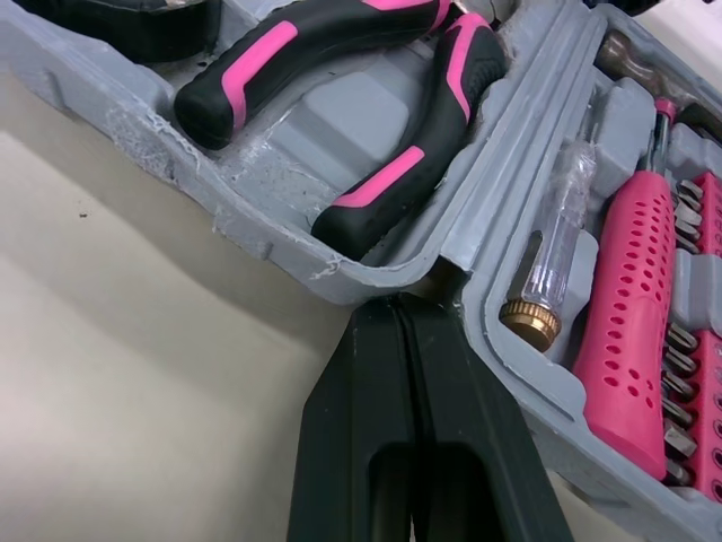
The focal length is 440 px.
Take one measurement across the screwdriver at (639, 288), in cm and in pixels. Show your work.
Actual size ≈ 2.2 cm
Endpoints: (592, 286), (670, 290)
Size in the image = sqrt((670 - 592)^2 + (290 - 286)^2) = 78 px
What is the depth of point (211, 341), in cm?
8.6
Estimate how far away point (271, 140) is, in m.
0.101
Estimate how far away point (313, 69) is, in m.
0.110
